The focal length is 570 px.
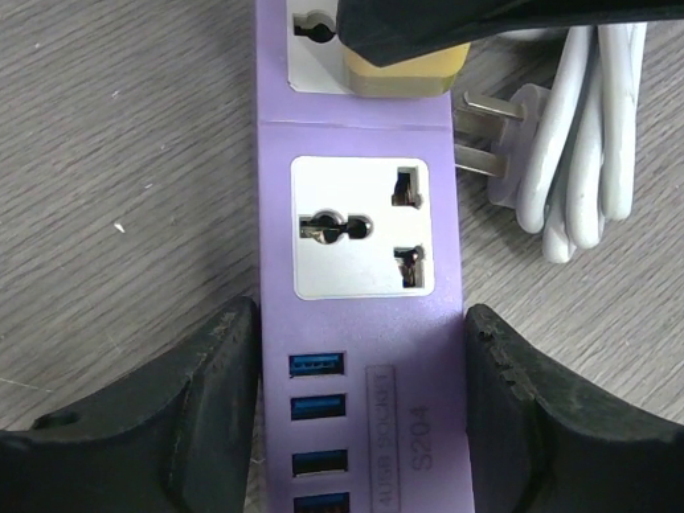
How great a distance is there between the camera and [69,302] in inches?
5.87

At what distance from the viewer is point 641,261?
0.183 m

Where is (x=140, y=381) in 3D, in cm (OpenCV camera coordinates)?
(-3.3, 2.1, 9.6)

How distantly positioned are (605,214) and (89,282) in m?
0.133

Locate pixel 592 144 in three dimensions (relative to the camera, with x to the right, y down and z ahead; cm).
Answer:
(6.2, -2.8, 13.8)

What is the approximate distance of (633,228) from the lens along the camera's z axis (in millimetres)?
184

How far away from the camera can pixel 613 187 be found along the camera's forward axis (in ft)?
0.447

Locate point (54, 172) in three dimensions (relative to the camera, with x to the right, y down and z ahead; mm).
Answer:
(-75, -22, 152)

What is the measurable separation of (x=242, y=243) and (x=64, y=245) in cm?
4.5

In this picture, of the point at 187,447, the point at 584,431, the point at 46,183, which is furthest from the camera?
the point at 46,183

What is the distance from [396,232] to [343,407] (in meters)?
0.042

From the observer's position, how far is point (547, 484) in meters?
0.074

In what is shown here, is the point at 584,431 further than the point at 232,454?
No

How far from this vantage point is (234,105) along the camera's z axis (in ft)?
0.536

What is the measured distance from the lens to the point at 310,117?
134 millimetres

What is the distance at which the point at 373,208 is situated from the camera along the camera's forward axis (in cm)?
13.4

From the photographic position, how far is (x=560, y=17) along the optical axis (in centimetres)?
8.2

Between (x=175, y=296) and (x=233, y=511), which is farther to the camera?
(x=175, y=296)

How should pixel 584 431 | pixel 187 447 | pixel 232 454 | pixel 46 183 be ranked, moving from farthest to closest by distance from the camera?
1. pixel 46 183
2. pixel 232 454
3. pixel 187 447
4. pixel 584 431

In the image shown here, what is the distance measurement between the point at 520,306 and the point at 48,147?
0.461ft

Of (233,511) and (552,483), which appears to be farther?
(233,511)

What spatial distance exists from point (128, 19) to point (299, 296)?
0.312ft

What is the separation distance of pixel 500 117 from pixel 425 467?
0.312 feet
